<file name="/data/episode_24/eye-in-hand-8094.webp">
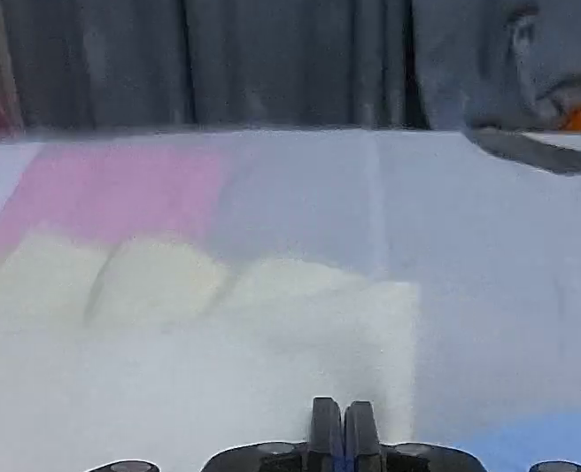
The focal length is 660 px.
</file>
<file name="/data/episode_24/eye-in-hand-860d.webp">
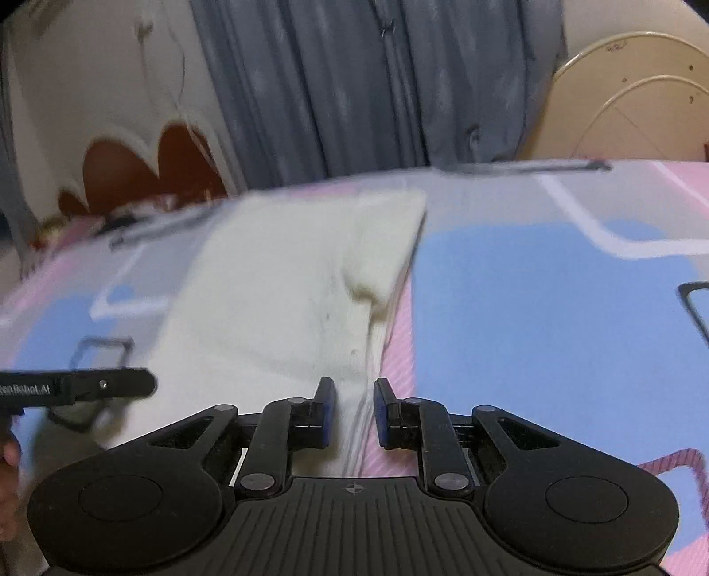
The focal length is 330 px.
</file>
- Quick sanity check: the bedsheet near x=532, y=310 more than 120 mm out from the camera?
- yes
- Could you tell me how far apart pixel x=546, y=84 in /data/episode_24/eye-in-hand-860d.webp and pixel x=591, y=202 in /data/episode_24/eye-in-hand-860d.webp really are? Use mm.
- ~899 mm
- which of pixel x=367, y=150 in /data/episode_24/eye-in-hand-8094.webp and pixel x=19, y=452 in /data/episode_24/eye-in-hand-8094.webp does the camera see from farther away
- pixel x=367, y=150 in /data/episode_24/eye-in-hand-8094.webp
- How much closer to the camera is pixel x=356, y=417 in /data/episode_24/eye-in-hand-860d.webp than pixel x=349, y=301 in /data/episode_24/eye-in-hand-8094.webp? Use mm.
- 60 mm
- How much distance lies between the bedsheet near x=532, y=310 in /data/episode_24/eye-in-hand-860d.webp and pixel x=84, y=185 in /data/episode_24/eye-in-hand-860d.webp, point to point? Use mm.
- ~2072 mm
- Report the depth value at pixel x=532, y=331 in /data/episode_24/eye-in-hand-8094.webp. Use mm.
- ~182 mm
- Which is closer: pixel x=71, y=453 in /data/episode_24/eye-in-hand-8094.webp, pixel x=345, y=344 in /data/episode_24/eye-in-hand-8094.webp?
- pixel x=71, y=453 in /data/episode_24/eye-in-hand-8094.webp
